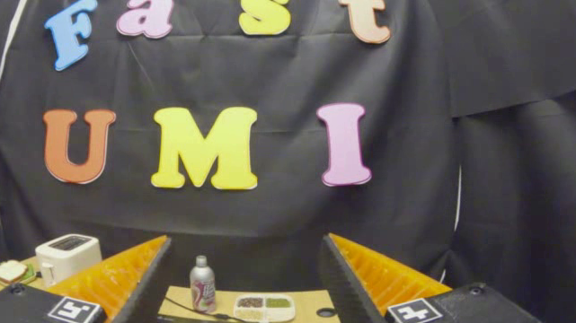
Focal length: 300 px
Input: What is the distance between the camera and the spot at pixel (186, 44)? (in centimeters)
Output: 93.9 cm.
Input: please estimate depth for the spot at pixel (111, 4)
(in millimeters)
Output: 885 mm.
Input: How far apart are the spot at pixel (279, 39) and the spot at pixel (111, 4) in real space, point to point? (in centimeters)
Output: 77.0 cm.
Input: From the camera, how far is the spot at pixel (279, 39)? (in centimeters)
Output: 96.9 cm.
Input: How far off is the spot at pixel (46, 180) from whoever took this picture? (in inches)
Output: 31.1 in.
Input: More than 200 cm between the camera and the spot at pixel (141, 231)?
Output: No.
